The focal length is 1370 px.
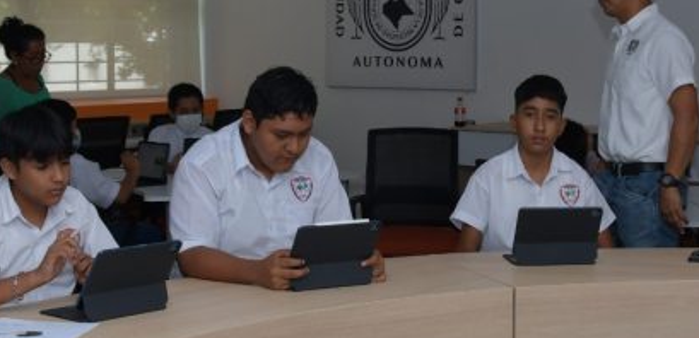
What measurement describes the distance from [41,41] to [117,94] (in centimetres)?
337

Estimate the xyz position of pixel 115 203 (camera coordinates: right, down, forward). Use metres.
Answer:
(-1.06, 0.16, 6.28)

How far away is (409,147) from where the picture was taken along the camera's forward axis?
21.5 feet

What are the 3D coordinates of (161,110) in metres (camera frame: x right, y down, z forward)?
(-1.39, -0.44, 10.27)

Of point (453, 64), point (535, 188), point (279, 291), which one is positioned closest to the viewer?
point (279, 291)

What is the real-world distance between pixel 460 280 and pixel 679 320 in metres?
0.58

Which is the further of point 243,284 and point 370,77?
point 370,77

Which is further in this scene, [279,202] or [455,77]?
[455,77]

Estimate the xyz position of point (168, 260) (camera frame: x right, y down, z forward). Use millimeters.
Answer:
(-397, 201, 3046)

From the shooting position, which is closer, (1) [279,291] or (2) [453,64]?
(1) [279,291]

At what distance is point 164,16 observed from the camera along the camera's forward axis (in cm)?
1049

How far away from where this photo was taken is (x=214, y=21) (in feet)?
35.0

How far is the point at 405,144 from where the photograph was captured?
6.55m

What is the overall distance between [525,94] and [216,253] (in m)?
1.18

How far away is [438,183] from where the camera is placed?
6531 millimetres

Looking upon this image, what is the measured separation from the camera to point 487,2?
29.5 ft

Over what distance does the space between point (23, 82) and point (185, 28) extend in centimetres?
391

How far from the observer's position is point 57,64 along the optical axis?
983 cm

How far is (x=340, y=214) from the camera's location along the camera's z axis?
153 inches

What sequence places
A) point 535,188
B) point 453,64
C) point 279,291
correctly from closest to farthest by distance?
point 279,291, point 535,188, point 453,64

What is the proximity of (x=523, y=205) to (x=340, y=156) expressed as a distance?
5765 mm

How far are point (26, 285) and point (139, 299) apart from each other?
0.38 m

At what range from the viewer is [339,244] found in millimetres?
3288
